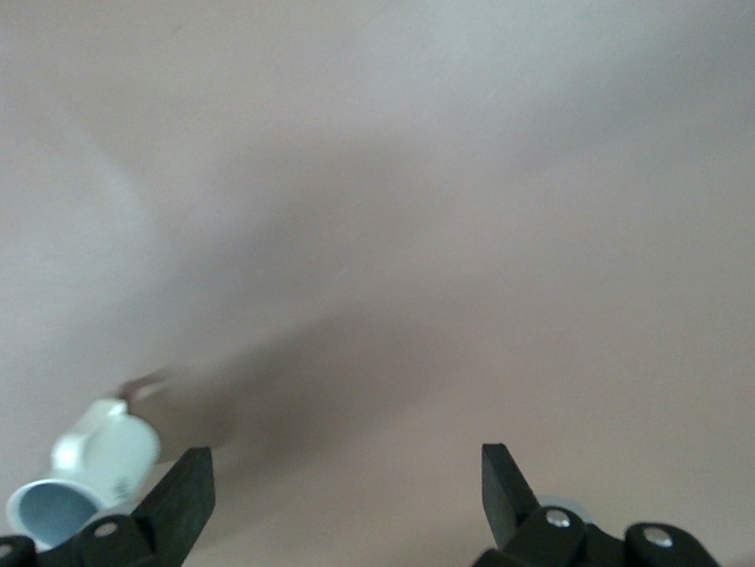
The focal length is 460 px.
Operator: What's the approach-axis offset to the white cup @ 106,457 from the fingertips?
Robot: 23.3 centimetres.
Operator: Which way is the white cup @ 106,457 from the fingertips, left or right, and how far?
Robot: Left by 23.4 centimetres.
